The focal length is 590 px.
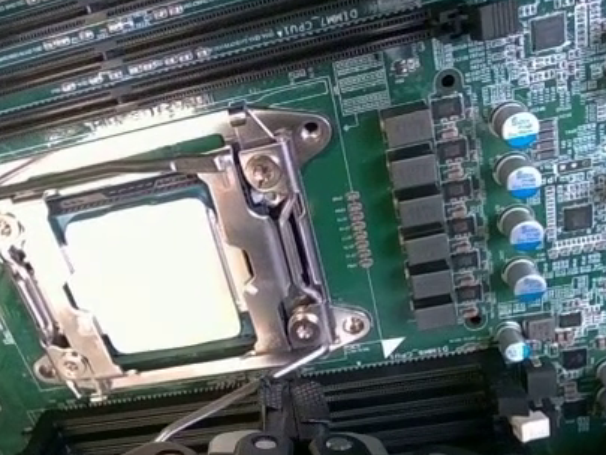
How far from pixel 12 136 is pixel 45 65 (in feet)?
0.069

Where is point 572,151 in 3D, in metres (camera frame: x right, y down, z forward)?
(0.062, -0.018, 0.143)

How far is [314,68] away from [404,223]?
42 millimetres

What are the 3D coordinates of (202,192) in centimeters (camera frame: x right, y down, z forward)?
(-2.4, -0.8, 14.0)

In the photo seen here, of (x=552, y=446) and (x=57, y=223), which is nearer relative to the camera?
(x=57, y=223)

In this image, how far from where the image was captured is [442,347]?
16.9cm

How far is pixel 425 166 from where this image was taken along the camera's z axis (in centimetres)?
13.7

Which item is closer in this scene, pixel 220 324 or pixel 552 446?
pixel 220 324

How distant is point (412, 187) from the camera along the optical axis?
14.3cm

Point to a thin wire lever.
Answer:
(217,410)

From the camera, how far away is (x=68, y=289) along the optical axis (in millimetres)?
153

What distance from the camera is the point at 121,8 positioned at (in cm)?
12.6

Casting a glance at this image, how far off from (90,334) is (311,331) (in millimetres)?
61

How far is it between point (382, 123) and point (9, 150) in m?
0.092

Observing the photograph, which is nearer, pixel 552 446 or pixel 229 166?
pixel 229 166

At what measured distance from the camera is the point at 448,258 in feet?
0.490

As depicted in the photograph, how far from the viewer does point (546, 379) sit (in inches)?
6.58

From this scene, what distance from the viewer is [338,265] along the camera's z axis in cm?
15.7
